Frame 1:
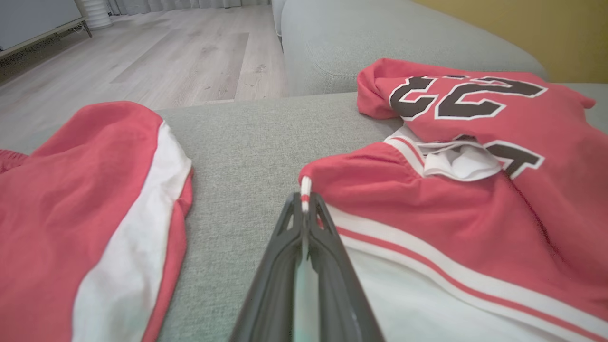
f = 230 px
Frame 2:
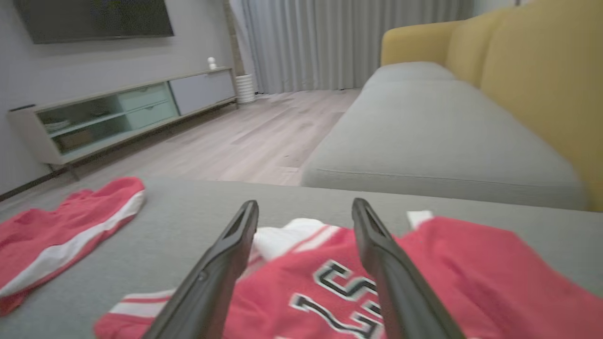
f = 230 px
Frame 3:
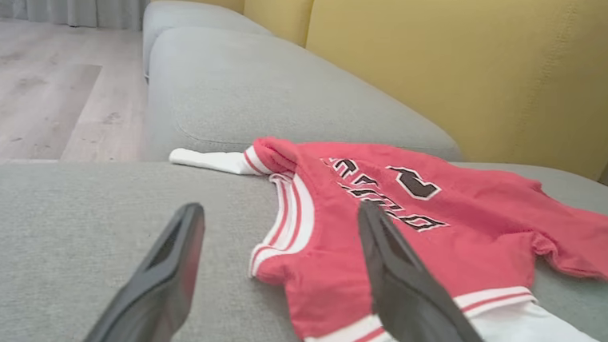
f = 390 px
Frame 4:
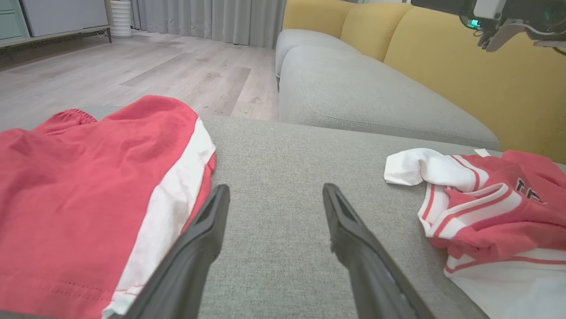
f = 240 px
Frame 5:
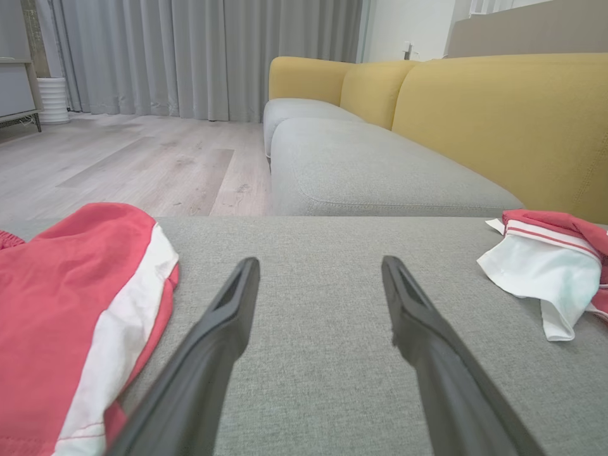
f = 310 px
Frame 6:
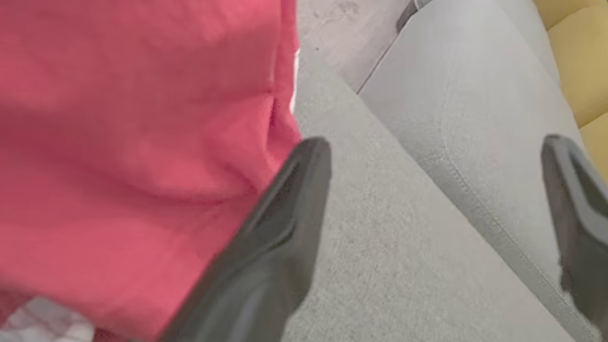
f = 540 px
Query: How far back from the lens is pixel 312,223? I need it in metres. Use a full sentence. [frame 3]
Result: From the lens, pixel 312,223 is about 0.278m away.
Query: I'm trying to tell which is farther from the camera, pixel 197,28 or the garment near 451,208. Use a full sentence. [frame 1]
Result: Comparing how far pixel 197,28 and the garment near 451,208 are from the camera, the farther is pixel 197,28.
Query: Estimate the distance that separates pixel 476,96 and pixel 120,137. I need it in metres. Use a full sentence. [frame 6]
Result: Measured point to point, pixel 476,96 and pixel 120,137 are 0.674m apart.
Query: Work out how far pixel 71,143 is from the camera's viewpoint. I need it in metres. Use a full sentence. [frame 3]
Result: The camera sees pixel 71,143 at a depth of 1.183m.
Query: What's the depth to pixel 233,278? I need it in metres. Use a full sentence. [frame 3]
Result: The distance from the camera to pixel 233,278 is 0.236m.
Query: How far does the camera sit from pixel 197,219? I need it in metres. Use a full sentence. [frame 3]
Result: Seen from the camera, pixel 197,219 lies at a depth of 0.096m.
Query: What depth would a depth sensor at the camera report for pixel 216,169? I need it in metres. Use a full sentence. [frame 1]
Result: The distance between the lens and pixel 216,169 is 0.181m.
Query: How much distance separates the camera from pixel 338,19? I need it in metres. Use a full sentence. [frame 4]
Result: Pixel 338,19 has a depth from the camera of 2.408m.
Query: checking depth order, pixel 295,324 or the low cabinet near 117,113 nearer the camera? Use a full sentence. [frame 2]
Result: Weighing pixel 295,324 against the low cabinet near 117,113 for camera distance, the nearer is pixel 295,324.
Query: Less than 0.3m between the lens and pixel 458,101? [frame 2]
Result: No.
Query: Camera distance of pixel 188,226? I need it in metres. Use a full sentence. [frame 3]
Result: Pixel 188,226 has a depth from the camera of 0.090m.
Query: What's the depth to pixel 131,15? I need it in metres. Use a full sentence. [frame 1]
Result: Measured from the camera, pixel 131,15 is 2.579m away.
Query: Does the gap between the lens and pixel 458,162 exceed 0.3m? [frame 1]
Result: No.
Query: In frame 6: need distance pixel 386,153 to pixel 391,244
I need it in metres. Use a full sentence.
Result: From pixel 386,153 to pixel 391,244 it is 0.093m.
